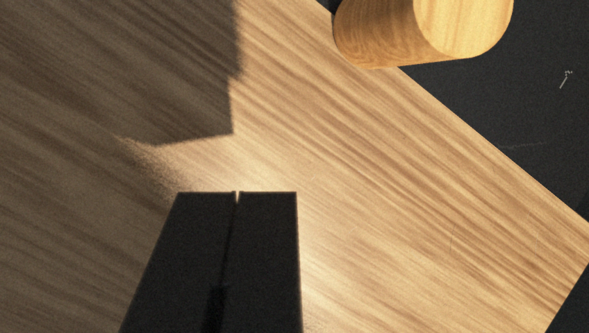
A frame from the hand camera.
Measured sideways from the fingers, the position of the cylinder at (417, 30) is 4.1 centimeters right.
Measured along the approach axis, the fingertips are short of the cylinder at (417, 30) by 2.5 centimeters.
